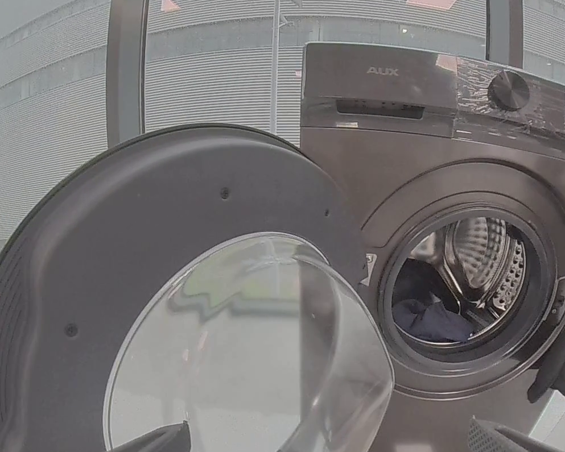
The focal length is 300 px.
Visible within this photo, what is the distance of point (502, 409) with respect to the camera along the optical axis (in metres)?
0.445

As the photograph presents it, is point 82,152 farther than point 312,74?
Yes

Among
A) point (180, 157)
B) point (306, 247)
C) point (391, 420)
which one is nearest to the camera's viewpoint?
point (180, 157)

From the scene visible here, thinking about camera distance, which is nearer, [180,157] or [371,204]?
[180,157]

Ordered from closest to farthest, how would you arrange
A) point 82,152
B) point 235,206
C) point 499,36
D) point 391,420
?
point 235,206
point 391,420
point 499,36
point 82,152

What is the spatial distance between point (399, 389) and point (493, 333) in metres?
0.231

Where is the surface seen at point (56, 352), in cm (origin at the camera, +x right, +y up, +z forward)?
(-12.3, -6.1, 12.9)

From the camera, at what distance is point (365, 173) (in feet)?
1.333

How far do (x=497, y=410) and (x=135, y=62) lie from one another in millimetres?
1645

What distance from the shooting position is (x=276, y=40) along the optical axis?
1.073 meters

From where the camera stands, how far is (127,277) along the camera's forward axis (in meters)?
0.160

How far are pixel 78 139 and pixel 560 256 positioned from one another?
1611mm

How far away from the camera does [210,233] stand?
0.199m

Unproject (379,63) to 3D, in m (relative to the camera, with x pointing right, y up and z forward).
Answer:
(0.124, 0.224, 0.368)

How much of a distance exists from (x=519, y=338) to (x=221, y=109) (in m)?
1.214

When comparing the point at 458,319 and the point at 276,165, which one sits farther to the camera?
the point at 458,319

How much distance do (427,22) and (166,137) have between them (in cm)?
123.1

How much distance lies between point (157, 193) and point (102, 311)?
7.3 centimetres

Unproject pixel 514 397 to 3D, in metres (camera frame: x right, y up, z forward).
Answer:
(0.488, -0.351, 0.435)

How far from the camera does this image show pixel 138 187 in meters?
0.158

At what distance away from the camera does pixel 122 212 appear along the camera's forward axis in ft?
0.501

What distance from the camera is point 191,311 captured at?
0.618 ft

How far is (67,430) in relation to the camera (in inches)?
5.10
